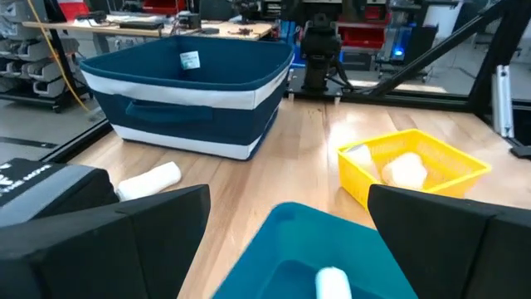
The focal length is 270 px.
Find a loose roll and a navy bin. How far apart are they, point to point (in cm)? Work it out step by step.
Loose roll: at (149, 179), depth: about 34.1 cm
Navy bin: at (187, 99), depth: about 34.8 cm
Offset across the image: about 11.3 cm
Depth offset = 34.8 - 34.1 = 0.7 cm
Straight-line distance = sqrt(offset across the image^2 + depth offset^2) = sqrt(11.3^2 + 0.7^2) = 11.3 cm
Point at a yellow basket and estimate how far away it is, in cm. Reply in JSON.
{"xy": [415, 166], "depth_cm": 32.1}
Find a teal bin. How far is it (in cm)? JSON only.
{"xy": [307, 248], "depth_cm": 25.2}
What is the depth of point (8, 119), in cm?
227.5
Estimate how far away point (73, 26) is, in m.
1.850
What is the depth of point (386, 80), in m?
0.602
